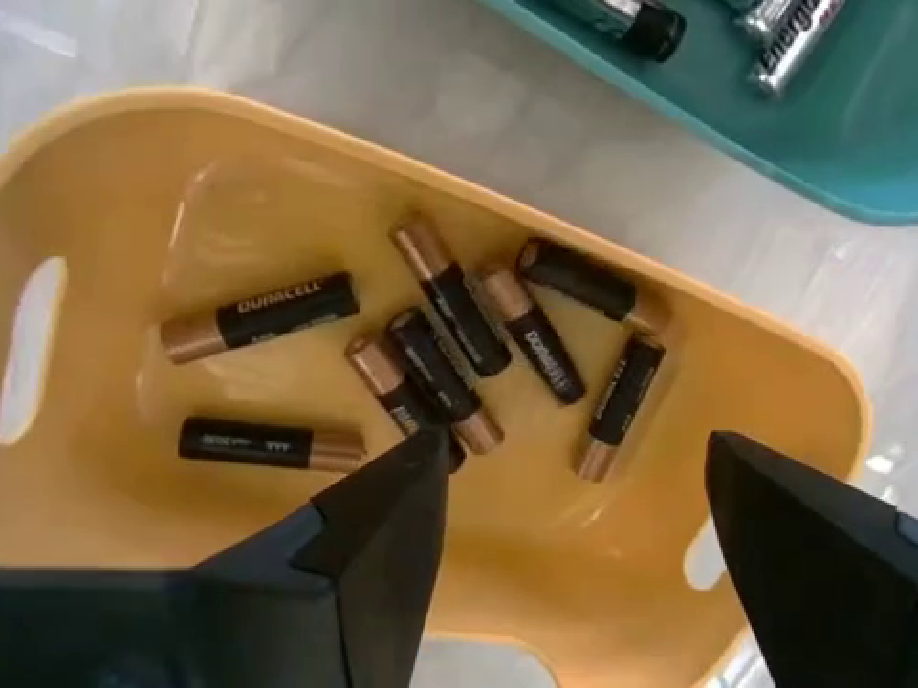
Which direction, right or left, in the image should the AA battery at (316,302) be carried to place it onto the silvery battery at (785,65)?
right
From the camera's view, which way should the gripper move to reach the AA battery at (316,302): left or right?
left
Should a rope on the yellow tray at (282,193) be pulled rightwards to centre it in the frame?
yes
